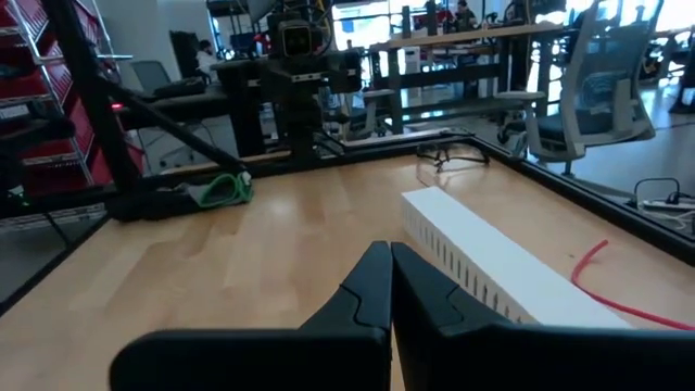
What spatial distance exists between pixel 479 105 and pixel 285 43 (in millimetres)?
2779

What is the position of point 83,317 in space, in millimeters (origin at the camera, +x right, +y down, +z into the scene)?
(-289, 127, 374)

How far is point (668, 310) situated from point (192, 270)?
0.487 meters

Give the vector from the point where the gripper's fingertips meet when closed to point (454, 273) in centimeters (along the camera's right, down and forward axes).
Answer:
(8.7, 5.6, 24.4)

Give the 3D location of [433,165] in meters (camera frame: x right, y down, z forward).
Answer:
(0.152, -0.063, 0.693)

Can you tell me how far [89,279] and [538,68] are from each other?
288.1cm

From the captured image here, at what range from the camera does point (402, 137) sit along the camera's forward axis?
2.742 feet

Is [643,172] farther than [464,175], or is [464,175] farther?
[643,172]

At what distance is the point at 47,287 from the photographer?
43.3 centimetres

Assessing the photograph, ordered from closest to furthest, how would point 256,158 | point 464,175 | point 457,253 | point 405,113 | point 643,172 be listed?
point 457,253, point 464,175, point 256,158, point 643,172, point 405,113

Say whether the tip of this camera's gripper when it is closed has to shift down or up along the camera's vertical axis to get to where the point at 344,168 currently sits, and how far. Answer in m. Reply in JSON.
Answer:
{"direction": "up", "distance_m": 0.078}

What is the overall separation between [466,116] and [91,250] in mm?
3189

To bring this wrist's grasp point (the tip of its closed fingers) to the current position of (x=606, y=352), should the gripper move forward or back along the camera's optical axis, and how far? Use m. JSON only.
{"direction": "back", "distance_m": 0.073}

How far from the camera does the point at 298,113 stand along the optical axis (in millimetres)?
694

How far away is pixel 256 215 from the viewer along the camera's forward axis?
0.569 m

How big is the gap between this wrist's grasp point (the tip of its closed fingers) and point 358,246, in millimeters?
346

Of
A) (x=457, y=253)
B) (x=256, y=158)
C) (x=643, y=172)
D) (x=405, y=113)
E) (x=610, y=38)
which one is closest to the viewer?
(x=457, y=253)

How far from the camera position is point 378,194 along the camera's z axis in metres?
0.594

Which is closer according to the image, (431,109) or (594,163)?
(594,163)

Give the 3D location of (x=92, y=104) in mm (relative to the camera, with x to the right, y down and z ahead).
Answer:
(-470, -166, 630)

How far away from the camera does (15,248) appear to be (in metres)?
0.590

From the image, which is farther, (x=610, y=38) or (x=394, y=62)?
(x=394, y=62)

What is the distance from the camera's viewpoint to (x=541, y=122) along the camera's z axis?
1.730 meters

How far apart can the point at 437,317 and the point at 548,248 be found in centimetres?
40.0

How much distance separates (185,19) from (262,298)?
4006mm

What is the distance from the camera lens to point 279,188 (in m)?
0.667

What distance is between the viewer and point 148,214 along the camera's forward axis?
0.589m
